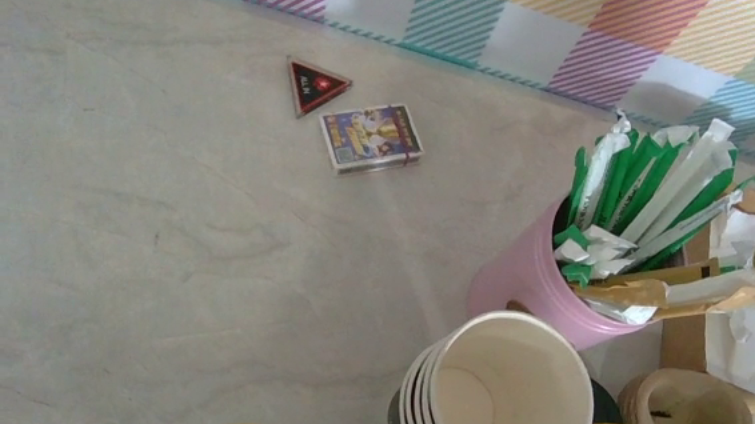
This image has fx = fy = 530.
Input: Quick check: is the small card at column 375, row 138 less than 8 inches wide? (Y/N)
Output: Y
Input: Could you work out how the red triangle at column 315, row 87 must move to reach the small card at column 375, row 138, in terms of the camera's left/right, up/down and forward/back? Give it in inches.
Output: 2.4 right / 2.1 down / 0.7 back
